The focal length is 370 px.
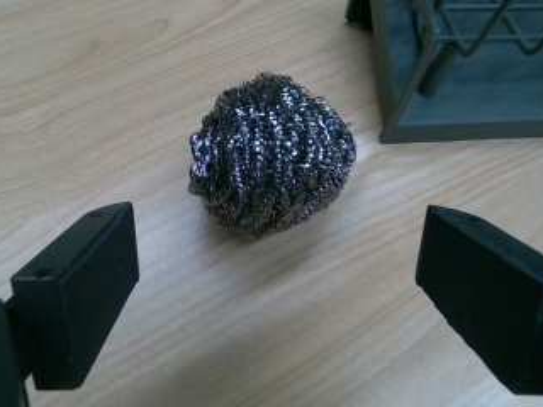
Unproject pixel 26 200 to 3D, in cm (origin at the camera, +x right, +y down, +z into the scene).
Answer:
(-10.8, -0.1, 15.4)

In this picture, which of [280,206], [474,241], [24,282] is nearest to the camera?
[24,282]

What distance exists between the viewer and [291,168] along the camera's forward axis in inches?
4.90

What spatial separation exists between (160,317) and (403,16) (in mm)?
179

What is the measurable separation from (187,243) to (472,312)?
0.107 m

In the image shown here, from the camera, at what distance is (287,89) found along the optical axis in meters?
0.134

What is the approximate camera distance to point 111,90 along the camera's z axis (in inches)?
7.34

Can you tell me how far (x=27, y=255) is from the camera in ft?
0.471

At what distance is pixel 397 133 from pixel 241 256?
0.096 metres

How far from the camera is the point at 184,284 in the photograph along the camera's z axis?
0.480 ft

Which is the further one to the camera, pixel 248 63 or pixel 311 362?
pixel 248 63

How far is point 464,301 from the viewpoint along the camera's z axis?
0.085 metres

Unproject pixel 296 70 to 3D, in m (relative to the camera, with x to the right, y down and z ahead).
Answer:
(0.013, -0.074, 0.206)

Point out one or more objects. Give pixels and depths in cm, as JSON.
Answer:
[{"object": "scourer", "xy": [272, 153], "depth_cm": 12.3}]

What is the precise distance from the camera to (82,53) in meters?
0.196

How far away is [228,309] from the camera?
0.472 ft

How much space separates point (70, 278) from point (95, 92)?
0.151 metres
